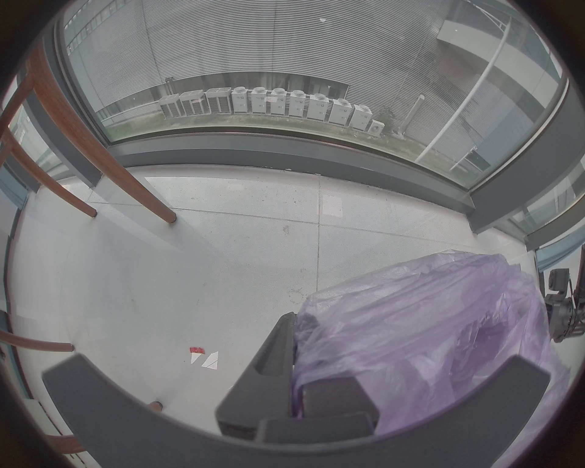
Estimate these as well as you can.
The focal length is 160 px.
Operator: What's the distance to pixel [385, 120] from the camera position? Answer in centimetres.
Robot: Pixel [385, 120] sits 29.3 centimetres from the camera.
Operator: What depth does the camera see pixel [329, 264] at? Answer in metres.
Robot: Seen from the camera, pixel [329, 264] lies at a depth of 0.311 metres.
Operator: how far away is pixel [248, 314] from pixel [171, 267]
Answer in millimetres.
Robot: The actual distance between pixel [171, 267] and pixel [248, 314] is close to 183 millimetres.
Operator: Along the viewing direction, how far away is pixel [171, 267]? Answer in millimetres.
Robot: The camera is separated from pixel [171, 267] by 271 millimetres.
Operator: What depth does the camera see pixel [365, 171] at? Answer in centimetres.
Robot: The distance between the lens and pixel [365, 171] is 36.1 centimetres.
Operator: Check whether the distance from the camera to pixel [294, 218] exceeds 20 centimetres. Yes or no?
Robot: Yes
